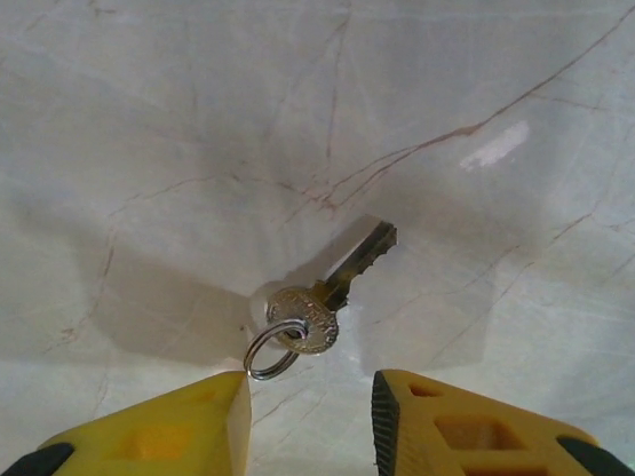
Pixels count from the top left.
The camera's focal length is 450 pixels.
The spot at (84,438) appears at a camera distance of seven centimetres.
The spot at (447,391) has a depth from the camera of eight centimetres.
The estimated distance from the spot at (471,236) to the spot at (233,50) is five centimetres.
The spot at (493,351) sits ten centimetres from the camera.
